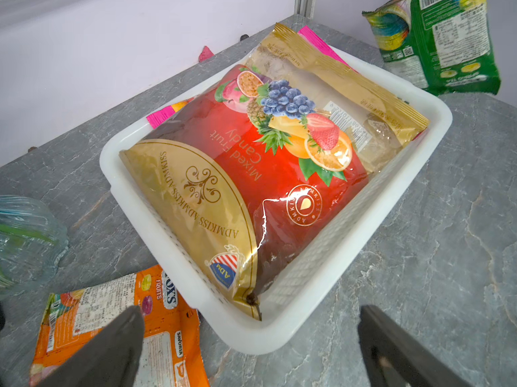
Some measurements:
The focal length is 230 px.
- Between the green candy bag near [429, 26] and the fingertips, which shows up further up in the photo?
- the green candy bag near [429, 26]
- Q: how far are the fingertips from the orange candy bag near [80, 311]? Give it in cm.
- 24.5 centimeters
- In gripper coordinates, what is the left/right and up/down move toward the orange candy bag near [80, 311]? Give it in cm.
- 18.0 centimeters left, then 13.2 centimeters down
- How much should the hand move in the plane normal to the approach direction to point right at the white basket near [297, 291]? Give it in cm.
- 4.0 centimeters right, then 6.3 centimeters down
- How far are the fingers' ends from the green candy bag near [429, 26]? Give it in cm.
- 33.6 centimeters
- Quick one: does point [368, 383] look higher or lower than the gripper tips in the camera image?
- lower
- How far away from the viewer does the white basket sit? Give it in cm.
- 18.1 centimeters
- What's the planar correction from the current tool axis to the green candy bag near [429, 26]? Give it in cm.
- 20.2 centimeters right, then 12.6 centimeters up
